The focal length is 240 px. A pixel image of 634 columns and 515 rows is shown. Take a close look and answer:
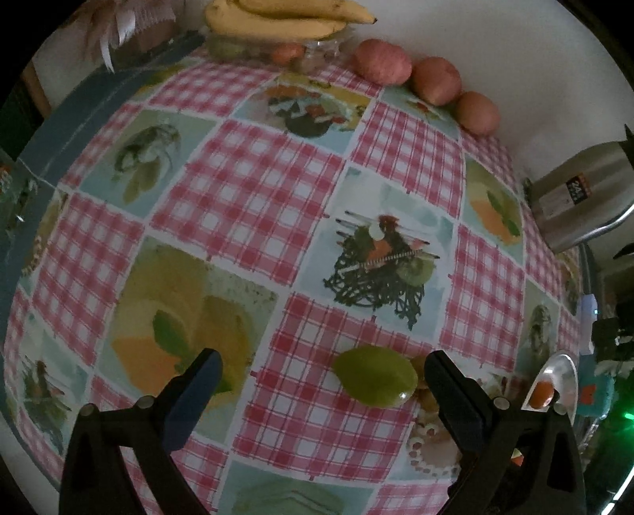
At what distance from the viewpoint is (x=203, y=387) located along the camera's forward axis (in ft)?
0.272

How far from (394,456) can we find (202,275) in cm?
19.6

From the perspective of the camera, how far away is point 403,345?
168 mm

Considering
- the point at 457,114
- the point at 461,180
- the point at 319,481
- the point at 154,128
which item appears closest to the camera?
the point at 319,481

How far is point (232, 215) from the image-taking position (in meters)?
0.163

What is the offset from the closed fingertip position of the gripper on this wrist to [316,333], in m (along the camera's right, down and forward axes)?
(-0.003, 0.001, 0.028)

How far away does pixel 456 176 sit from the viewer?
21.9 centimetres

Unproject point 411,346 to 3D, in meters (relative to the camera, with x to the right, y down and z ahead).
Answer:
(0.067, 0.051, 0.169)

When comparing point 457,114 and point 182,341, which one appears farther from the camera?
point 457,114

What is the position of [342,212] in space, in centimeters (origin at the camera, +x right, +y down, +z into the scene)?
(1.7, -5.1, 18.1)

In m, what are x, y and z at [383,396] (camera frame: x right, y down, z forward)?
(0.037, 0.069, 0.128)

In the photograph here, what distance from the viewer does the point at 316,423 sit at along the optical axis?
5.66 inches

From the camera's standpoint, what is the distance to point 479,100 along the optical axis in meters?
0.212

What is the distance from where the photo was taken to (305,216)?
0.174 metres

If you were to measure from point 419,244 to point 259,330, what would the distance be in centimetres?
14.2

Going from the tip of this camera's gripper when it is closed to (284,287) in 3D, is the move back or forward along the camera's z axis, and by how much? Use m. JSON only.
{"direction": "forward", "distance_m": 0.030}

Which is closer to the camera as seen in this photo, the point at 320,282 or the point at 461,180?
the point at 320,282

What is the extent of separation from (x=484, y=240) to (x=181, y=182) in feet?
0.945

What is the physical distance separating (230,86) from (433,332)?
0.315 meters

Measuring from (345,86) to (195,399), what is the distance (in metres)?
0.322

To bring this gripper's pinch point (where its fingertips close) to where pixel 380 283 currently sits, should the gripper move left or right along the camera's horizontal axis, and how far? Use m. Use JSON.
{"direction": "right", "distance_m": 0.043}

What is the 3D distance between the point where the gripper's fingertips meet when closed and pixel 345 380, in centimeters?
2.9

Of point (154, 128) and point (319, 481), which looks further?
point (154, 128)

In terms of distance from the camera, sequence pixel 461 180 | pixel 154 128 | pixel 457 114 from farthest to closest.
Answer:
pixel 457 114 > pixel 461 180 > pixel 154 128

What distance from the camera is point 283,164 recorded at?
180mm

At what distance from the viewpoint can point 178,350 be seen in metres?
0.136

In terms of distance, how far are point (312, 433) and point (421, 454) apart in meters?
0.098
